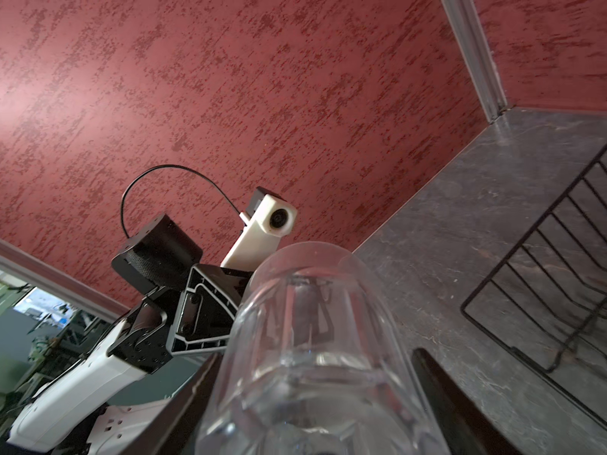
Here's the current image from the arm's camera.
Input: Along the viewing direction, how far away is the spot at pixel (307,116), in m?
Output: Roughly 0.566 m.
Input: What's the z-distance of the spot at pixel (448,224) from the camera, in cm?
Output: Somewhere near 51.0 cm.
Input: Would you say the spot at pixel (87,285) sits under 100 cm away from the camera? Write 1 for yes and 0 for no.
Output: 1
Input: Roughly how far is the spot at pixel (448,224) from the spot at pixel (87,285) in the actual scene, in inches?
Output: ~32.6 in
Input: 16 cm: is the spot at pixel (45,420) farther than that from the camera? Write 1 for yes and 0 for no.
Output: 1
